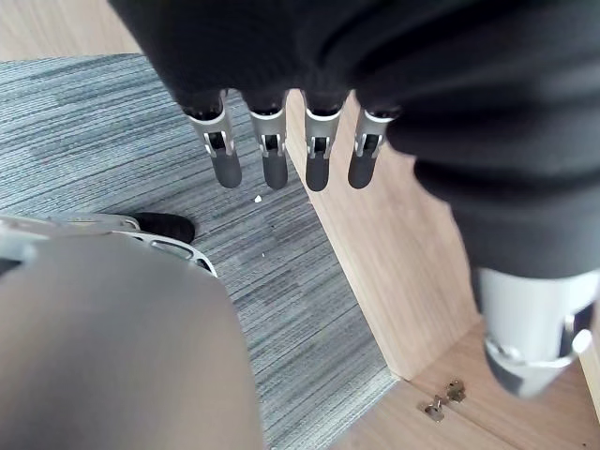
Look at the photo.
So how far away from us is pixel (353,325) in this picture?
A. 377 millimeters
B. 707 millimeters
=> B
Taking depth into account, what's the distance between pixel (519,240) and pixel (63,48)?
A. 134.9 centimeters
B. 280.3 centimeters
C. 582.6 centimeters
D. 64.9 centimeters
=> D
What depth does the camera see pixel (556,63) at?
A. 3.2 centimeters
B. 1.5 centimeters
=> A
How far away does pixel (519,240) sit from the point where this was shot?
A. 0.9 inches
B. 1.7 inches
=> B
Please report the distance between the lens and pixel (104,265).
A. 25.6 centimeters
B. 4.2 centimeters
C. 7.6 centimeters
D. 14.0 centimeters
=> D
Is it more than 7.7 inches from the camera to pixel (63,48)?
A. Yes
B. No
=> A
